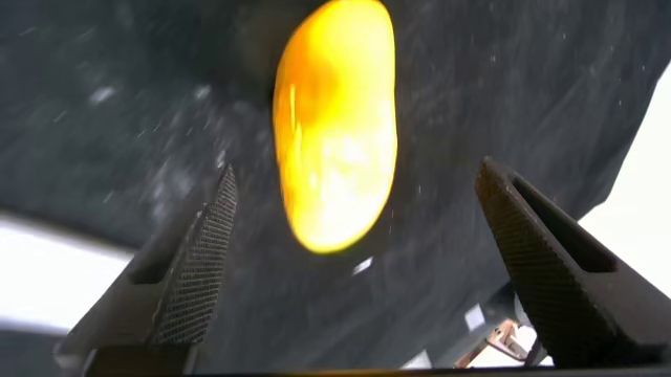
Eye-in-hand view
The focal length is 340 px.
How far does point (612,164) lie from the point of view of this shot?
It's 497 millimeters away.
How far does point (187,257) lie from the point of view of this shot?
It's 83 millimeters away.
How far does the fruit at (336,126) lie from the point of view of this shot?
It's 143 millimeters away.
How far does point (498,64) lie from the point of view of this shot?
It's 250 millimeters away.
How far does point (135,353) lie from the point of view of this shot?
It's 61 millimeters away.
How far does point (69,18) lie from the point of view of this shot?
It's 112 millimeters away.
